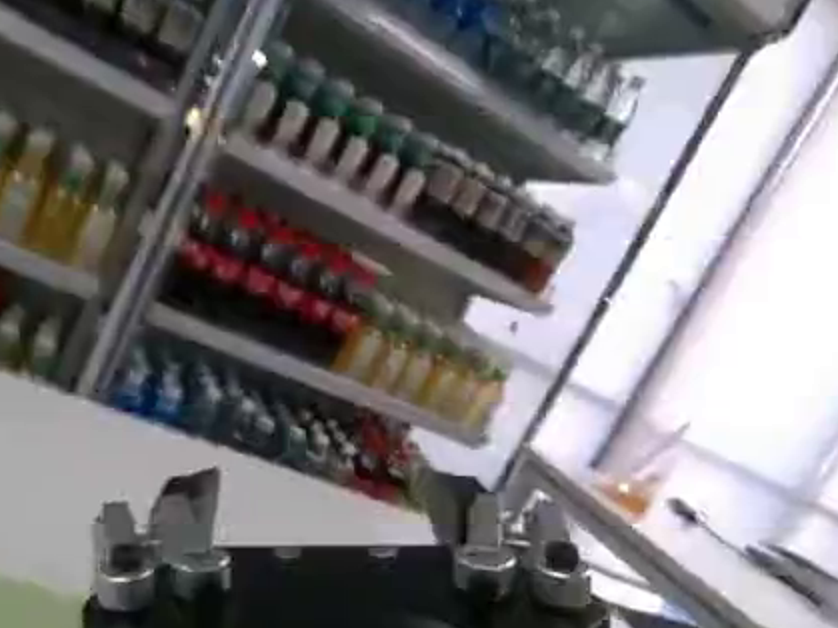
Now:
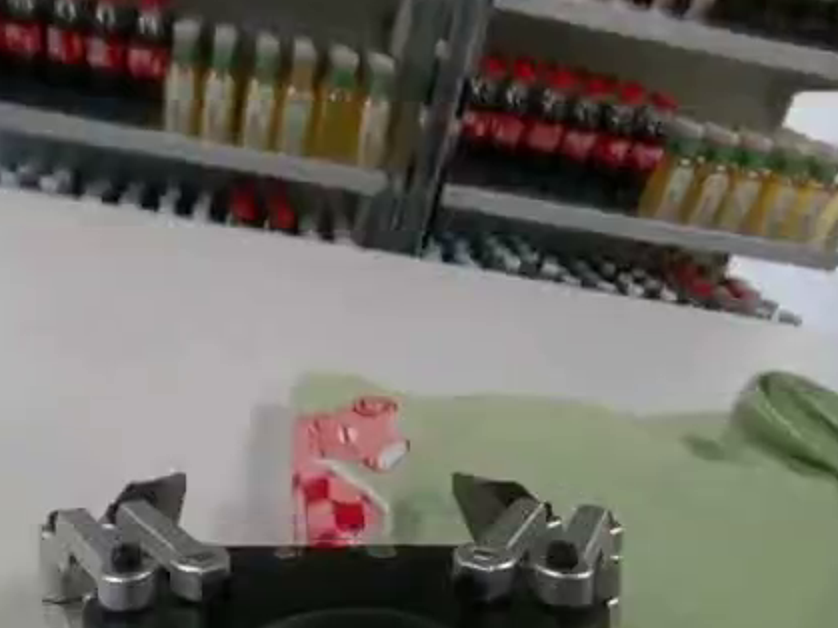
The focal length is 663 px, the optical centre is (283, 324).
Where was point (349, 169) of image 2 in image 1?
[63, 267]
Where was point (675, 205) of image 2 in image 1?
[362, 368]
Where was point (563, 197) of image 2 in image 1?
[267, 341]
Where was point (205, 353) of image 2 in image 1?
out of view
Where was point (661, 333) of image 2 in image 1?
[243, 494]
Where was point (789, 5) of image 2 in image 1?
[464, 226]
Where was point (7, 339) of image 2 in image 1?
out of view
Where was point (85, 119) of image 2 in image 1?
out of view
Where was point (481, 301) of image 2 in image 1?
[62, 434]
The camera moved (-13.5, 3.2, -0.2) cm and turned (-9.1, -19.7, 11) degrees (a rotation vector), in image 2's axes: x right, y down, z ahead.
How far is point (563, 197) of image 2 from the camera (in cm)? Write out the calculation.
Same point in image 1: (267, 341)
Lens distortion: small
Corrected for the turn = (267, 341) rotated by (9.1, 19.7, -11) degrees = (496, 213)
Disparity in x = 496 - 563 = -67 px
Pixels from centre = 496 - 283 = 213 px
Depth = (focal length · move right - pixels from centre · move ahead) / disparity = (663 · (-13.5) - 213 · (-0.2)) / (-67) = (-8950.5 - (-42.6)) / (-67) = -8907.9 / (-67) = 133.0 cm
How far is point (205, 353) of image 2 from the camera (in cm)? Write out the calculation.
Same point in image 1: out of view, so can't triangulate
Depth by eye ≈ 36.9 cm
